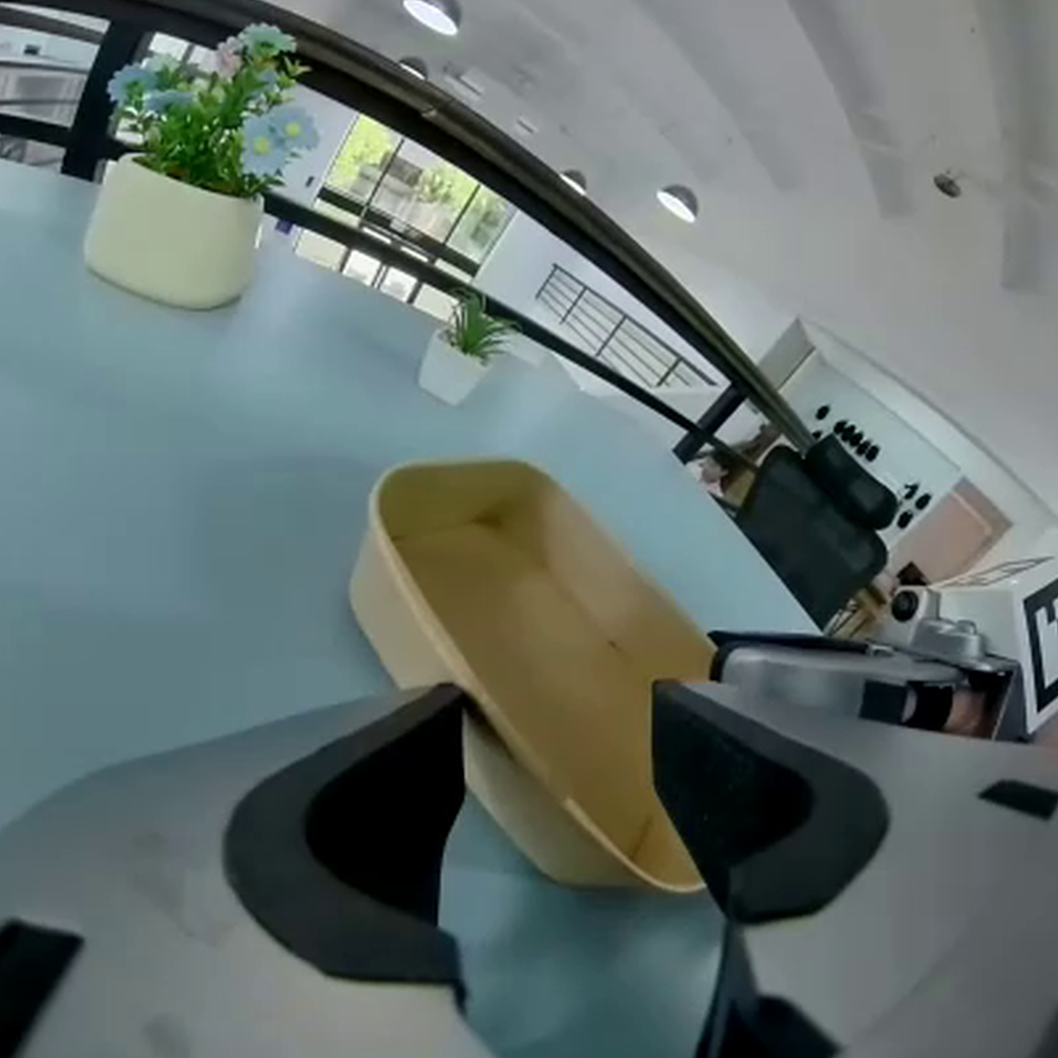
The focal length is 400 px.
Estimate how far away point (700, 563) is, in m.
0.41
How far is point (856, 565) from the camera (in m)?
1.02
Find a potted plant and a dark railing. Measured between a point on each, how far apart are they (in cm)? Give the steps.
Potted plant: at (457, 354), depth: about 30.2 cm
Dark railing: at (610, 341), depth: about 558.4 cm
Gap in the image plane: about 222.7 cm
Depth gap = 558.4 - 30.2 = 528.2 cm
Straight-line distance = sqrt(gap in the image plane^2 + depth gap^2) = sqrt(222.7^2 + 528.2^2) = 573.2 cm
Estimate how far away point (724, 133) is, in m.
3.31
